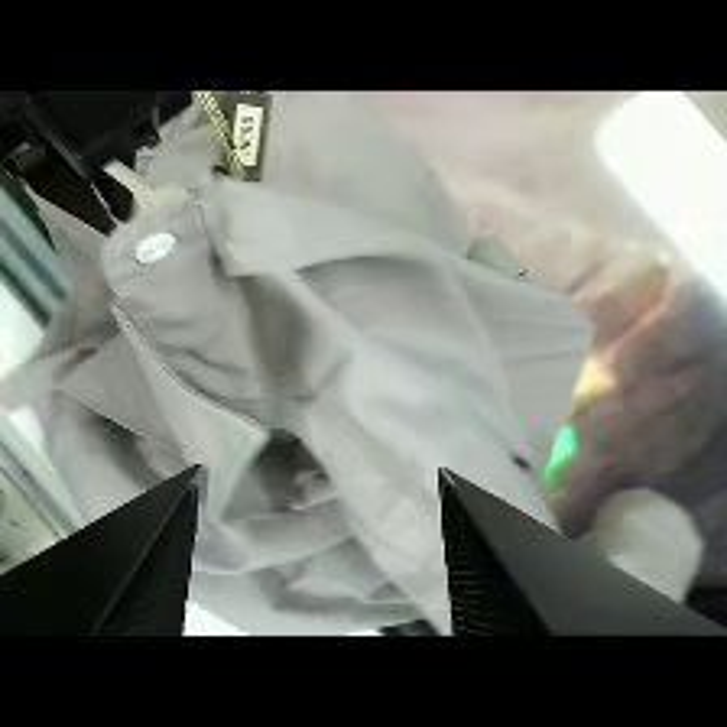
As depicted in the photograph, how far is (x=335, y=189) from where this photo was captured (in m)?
0.471

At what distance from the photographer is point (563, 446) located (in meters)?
0.490

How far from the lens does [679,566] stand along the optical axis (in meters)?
0.469

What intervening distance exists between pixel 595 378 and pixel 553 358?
0.038m

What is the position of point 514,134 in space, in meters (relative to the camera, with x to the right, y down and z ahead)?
(0.127, -0.171, 0.474)

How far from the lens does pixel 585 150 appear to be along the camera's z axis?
0.469 m

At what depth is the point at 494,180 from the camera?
0.479 m

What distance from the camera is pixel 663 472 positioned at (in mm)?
483

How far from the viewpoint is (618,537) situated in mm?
472

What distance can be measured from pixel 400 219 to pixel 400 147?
0.160 feet

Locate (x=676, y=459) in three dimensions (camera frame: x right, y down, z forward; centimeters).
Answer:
(23.3, 3.6, 48.2)

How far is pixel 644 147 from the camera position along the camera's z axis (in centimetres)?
46.5

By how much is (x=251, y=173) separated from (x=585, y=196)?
21.1cm

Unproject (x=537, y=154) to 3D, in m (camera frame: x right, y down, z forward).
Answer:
(0.141, -0.159, 0.474)

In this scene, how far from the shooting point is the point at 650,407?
0.480m

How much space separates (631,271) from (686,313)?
1.71 inches

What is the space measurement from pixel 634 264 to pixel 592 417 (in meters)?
0.100

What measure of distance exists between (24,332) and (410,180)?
29.6 centimetres
